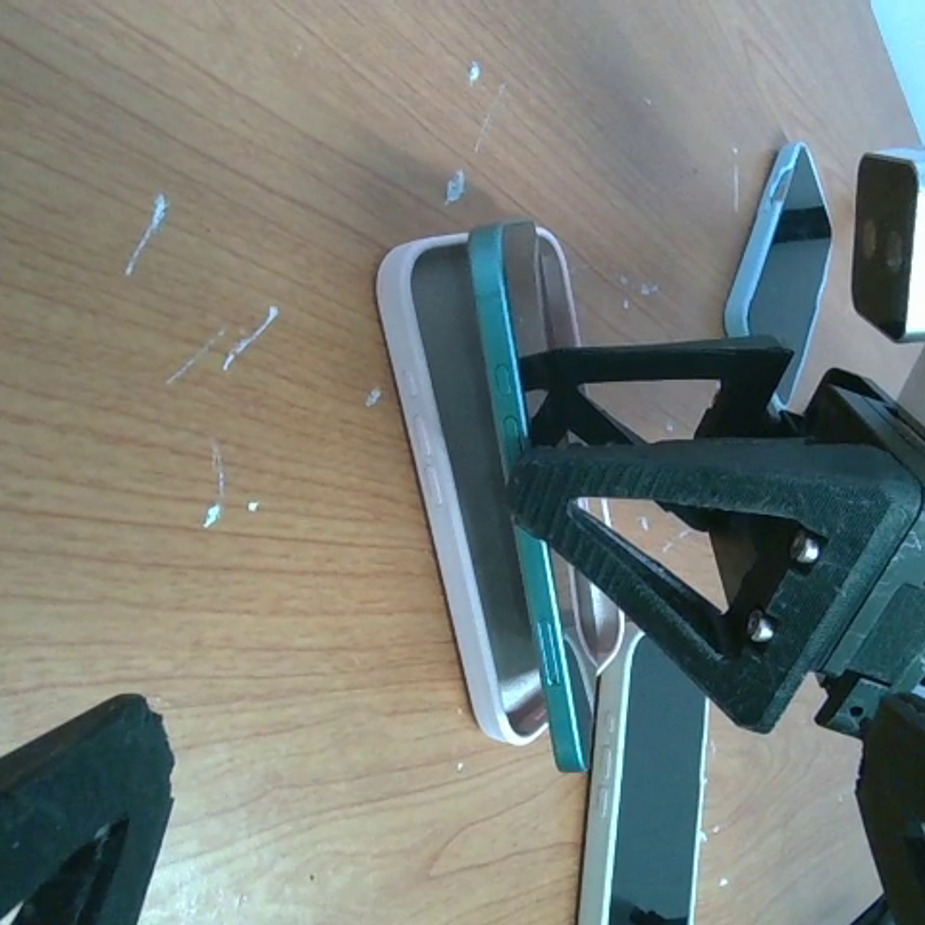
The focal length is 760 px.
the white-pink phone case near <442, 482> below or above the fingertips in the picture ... above
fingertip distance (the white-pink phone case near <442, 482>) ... 0.12 metres
